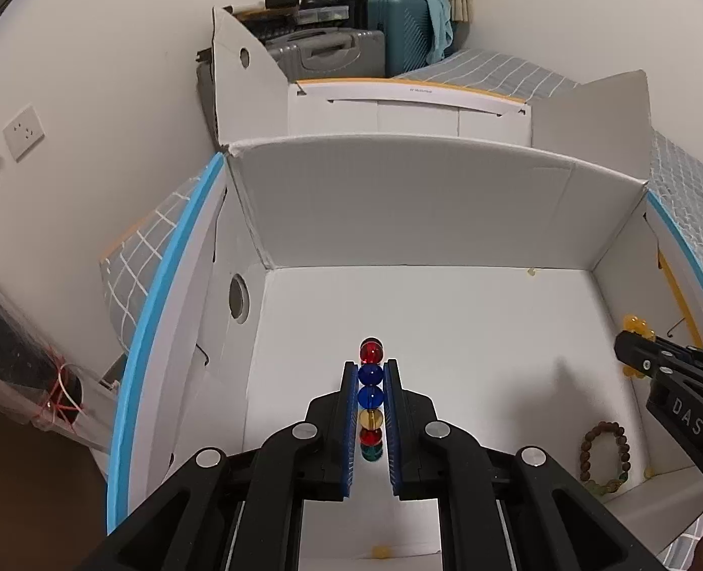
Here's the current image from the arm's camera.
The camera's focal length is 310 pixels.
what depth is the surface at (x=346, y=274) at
Along the camera's viewing axis, the surface at (x=346, y=274) is 0.254 metres out.
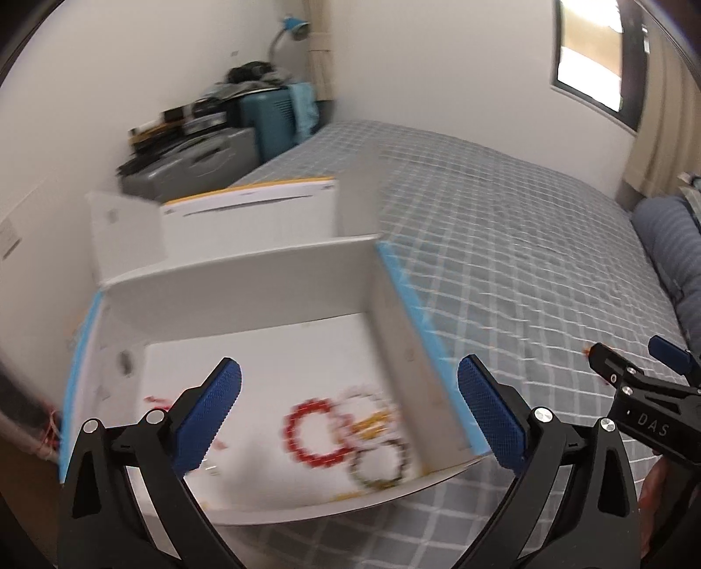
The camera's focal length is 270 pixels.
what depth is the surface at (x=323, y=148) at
Along the camera's viewing axis, the surface at (x=323, y=148) is 0.898 metres out.
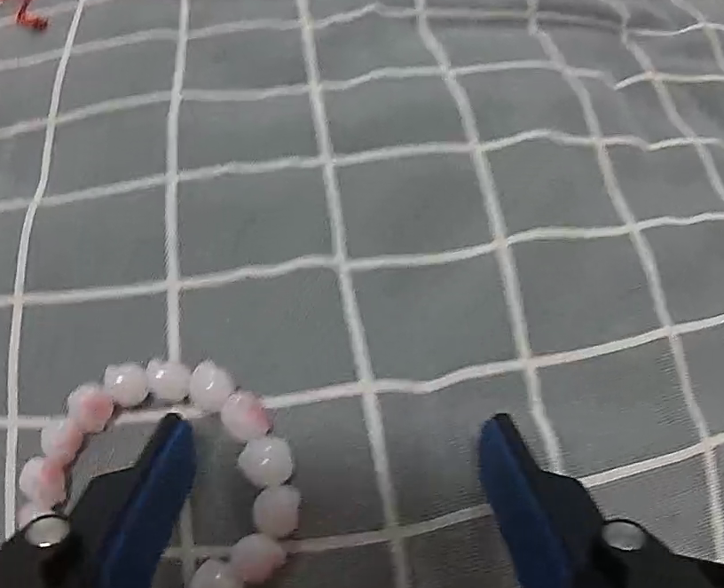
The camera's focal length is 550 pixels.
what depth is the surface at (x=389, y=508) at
Along the camera's viewing axis, the surface at (x=389, y=508) is 0.122 metres out.
